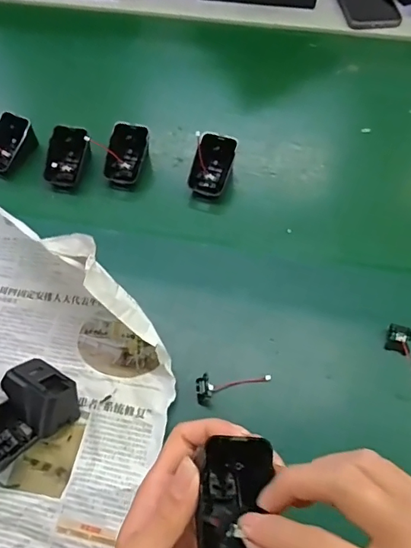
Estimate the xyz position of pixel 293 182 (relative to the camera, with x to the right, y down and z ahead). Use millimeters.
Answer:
(101, -105, 543)

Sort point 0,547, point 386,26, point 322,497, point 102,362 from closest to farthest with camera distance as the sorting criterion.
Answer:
point 322,497 → point 0,547 → point 102,362 → point 386,26

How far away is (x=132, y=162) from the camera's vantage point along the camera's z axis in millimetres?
543

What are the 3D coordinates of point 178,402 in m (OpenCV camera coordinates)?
(-0.024, 0.116, 0.424)

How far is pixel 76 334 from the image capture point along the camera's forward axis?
17.71 inches

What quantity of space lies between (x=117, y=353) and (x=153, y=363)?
0.122 feet

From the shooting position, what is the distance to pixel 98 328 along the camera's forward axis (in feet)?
1.473

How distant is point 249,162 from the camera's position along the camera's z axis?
56.4 cm

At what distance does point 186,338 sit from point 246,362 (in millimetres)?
62

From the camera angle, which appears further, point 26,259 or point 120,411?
point 26,259

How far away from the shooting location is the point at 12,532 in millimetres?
370

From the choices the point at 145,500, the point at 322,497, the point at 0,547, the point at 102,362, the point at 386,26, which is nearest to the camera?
the point at 322,497

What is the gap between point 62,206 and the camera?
534 millimetres

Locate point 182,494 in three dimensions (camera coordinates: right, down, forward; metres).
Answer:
(-0.012, 0.121, 0.257)

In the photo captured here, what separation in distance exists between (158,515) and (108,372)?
0.188 meters

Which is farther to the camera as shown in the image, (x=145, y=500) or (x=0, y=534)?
(x=0, y=534)

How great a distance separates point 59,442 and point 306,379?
0.735 ft

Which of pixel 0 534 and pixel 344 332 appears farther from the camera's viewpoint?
pixel 344 332

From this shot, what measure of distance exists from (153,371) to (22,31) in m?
0.732

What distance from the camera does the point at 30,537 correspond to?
1.206 ft

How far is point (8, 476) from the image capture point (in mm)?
396

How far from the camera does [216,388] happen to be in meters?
0.422

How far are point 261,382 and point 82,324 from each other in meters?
0.179
